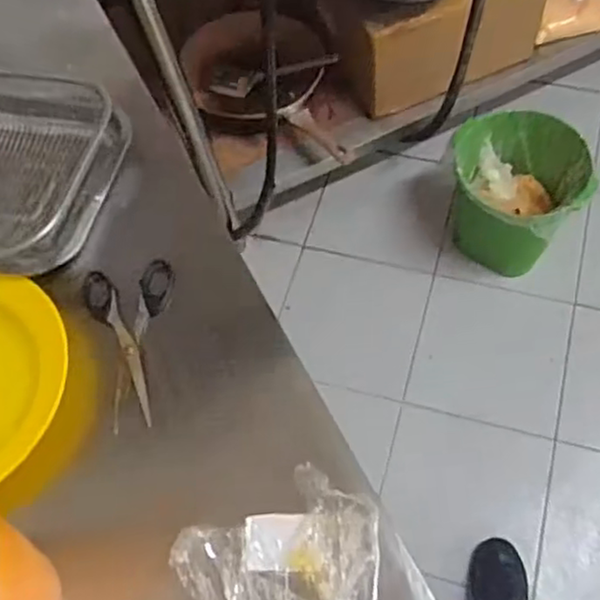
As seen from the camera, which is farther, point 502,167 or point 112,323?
point 502,167

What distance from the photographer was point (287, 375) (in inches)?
22.50

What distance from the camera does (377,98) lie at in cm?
138.6

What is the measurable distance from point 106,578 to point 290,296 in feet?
3.35

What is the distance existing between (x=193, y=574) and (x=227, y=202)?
3.269 ft

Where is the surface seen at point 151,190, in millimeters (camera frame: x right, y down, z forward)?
(-147, -109, 692)

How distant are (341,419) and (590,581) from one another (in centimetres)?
53.8

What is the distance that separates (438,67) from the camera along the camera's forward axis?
1.30m

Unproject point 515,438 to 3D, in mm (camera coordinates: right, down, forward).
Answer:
(398, 255, 1251)

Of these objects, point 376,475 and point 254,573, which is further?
point 376,475

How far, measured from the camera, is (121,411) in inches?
22.60

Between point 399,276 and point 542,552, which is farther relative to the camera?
point 399,276

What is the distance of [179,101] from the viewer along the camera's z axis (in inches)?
45.56

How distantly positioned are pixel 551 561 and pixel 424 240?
0.70 m

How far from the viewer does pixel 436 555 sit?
1.28 meters

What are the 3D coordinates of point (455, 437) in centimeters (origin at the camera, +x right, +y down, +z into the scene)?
(29.6, 26.1, 129.7)

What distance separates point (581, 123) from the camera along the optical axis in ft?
5.48

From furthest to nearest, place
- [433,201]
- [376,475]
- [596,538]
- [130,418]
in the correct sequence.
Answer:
1. [433,201]
2. [376,475]
3. [596,538]
4. [130,418]

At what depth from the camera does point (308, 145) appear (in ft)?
4.62

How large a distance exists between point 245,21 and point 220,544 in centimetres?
123.8

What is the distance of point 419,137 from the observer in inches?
55.94

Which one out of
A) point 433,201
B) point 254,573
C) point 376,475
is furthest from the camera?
point 433,201

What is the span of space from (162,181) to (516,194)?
884 mm
